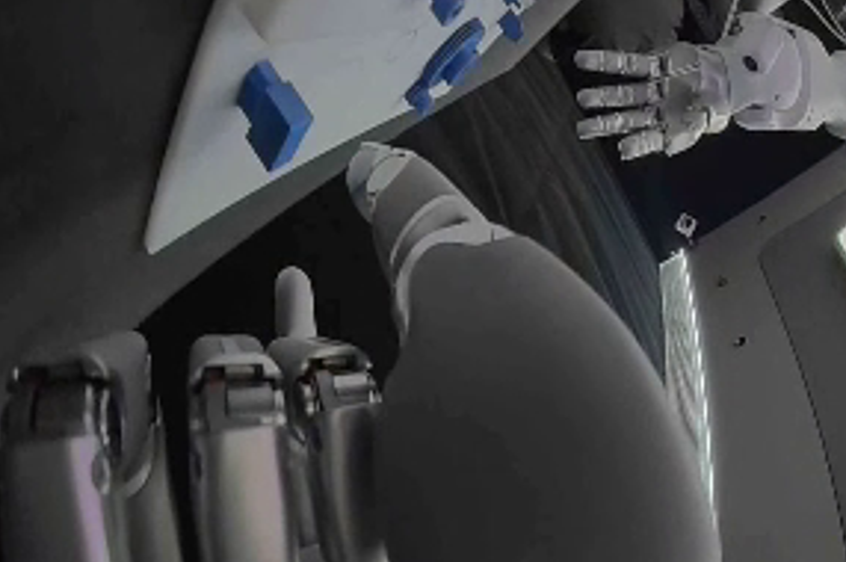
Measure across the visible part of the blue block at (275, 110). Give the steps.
Real size ~ 1.8 cm
Opposite edges: (249, 128), (299, 95)
Size in the image = sqrt((299 - 249)**2 + (128 - 95)**2) = 60 px
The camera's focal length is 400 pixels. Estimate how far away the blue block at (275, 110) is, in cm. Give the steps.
Distance = focal length * real size / size in the image = 400 * 1.8 / 60 = 12.0 cm
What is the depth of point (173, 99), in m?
0.10
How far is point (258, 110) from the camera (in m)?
0.11
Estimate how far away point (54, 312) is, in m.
0.12
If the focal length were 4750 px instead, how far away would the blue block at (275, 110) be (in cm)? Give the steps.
Distance = focal length * real size / size in the image = 4750 * 1.8 / 60 = 142.5 cm
